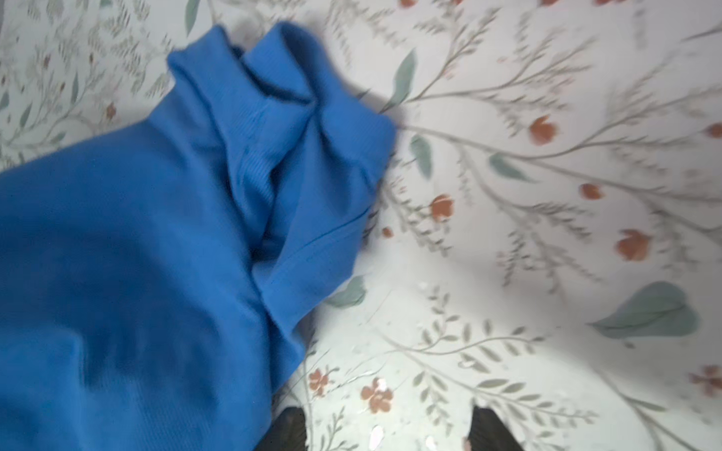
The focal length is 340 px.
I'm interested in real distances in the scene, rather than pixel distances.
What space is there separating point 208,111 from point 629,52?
210 millimetres

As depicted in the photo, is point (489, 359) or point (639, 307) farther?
point (489, 359)

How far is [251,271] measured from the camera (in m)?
0.184

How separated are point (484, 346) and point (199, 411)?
5.75 inches

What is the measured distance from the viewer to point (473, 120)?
155mm

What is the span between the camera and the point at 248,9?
23.5cm

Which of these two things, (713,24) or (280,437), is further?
(713,24)

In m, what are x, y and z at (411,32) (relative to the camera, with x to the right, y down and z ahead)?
(0.027, -0.093, 0.175)

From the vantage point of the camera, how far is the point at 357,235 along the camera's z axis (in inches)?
6.41

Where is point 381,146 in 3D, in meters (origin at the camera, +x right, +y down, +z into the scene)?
(0.011, -0.036, 0.167)

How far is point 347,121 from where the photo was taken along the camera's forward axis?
0.176 meters

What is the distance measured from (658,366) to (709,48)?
112 millimetres

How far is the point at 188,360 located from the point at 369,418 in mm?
99

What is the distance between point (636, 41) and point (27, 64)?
539 mm

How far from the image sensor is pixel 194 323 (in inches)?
7.56

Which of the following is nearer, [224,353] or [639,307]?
[639,307]

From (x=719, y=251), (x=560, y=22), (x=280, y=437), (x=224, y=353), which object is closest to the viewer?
(x=280, y=437)

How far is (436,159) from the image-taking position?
162mm

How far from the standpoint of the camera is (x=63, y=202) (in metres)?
0.203

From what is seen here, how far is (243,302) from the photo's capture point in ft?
0.603

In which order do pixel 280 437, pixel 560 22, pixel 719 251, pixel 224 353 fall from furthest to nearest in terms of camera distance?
1. pixel 224 353
2. pixel 560 22
3. pixel 719 251
4. pixel 280 437

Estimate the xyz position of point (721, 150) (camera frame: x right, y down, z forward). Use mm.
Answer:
(130, -25, 110)

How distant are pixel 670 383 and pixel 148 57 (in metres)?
0.376
